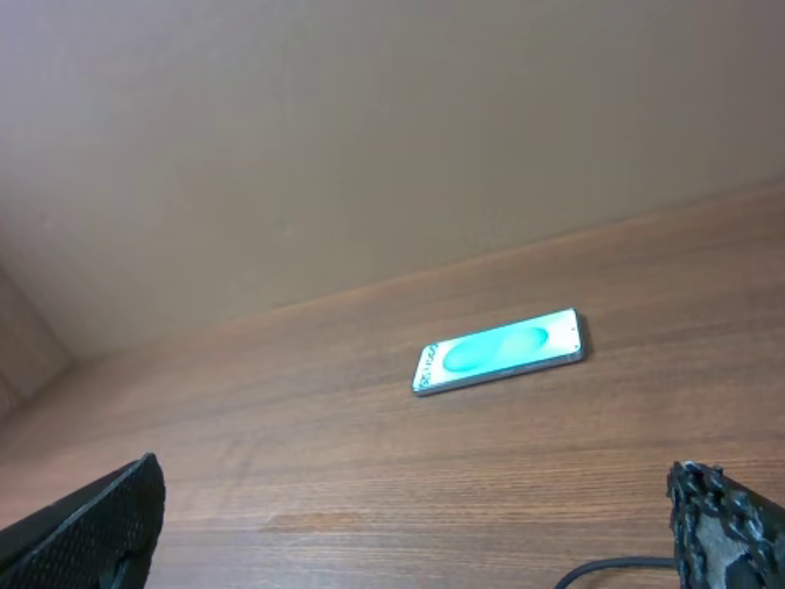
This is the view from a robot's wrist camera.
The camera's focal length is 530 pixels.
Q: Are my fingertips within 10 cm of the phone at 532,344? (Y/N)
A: N
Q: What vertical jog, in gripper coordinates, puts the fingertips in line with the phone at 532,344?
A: down: 14.8 cm
